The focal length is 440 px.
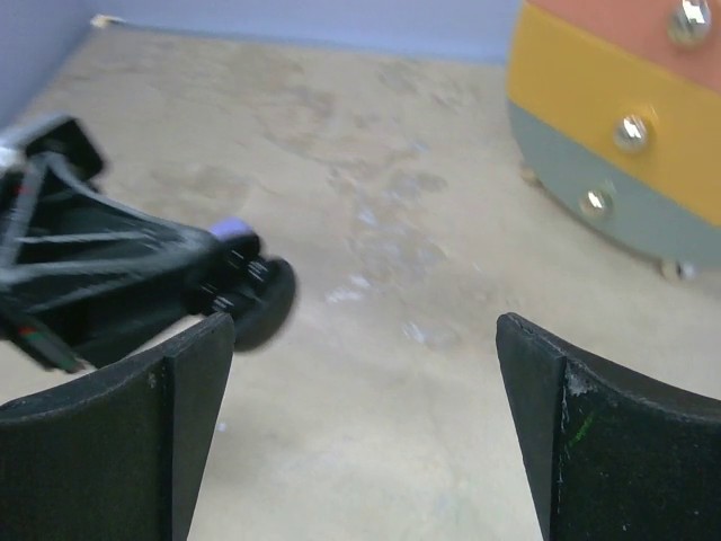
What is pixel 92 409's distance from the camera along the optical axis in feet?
0.244

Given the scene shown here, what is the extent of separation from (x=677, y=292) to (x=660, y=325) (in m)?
0.035

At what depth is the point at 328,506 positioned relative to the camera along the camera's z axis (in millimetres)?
333

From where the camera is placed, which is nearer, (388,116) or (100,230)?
(100,230)

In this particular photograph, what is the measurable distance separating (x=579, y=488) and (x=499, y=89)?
497 millimetres

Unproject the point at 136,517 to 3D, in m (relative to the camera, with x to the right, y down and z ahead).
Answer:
(-0.047, 0.049, 0.089)

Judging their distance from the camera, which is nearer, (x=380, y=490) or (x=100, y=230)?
(x=100, y=230)

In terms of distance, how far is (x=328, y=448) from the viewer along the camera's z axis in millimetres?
352

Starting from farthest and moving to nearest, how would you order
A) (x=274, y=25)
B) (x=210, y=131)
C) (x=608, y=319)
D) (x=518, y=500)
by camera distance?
1. (x=274, y=25)
2. (x=210, y=131)
3. (x=608, y=319)
4. (x=518, y=500)

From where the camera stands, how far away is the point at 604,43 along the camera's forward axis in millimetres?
270

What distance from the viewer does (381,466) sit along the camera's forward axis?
1.117 ft

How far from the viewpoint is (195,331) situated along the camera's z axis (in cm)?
12.4

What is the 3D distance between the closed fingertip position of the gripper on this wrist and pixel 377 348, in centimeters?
23.9

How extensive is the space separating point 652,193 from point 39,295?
366mm

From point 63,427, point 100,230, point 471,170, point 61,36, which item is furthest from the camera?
point 61,36

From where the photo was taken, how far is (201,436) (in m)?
0.121

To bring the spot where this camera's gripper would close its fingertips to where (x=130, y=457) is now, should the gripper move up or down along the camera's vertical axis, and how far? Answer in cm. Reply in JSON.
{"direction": "down", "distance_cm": 2.0}

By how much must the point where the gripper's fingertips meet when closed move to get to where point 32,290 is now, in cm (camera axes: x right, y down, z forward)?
(-13.3, -1.0, 2.5)

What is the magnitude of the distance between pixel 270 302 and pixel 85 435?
0.419 ft

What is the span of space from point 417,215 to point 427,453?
220mm

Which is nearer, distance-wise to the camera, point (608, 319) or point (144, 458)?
point (144, 458)

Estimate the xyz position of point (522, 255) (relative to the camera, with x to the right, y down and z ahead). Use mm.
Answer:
(141, -19, 404)

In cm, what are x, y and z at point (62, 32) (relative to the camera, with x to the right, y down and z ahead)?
(-47.5, -37.9, 67.9)

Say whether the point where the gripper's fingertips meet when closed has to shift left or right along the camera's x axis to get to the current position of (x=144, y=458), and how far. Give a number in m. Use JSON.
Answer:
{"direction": "left", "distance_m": 0.045}

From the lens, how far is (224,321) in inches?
5.64

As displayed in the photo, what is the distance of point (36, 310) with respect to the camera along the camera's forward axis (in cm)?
18.1

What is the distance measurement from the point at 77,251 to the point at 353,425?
240 mm
